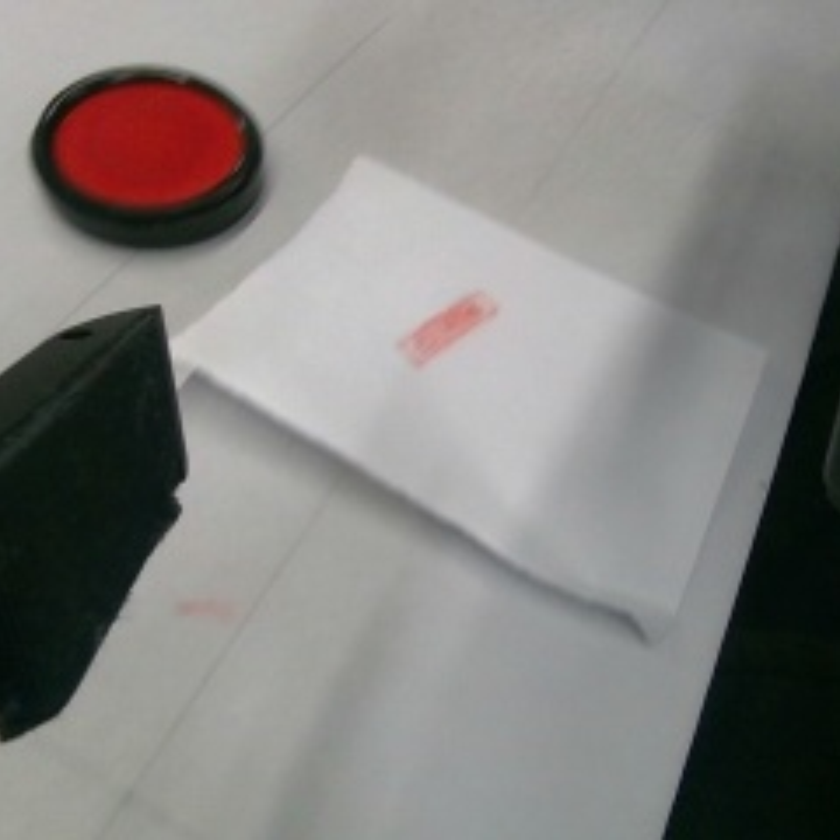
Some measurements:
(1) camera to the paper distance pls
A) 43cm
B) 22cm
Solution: B) 22cm
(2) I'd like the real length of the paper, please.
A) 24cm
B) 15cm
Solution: B) 15cm
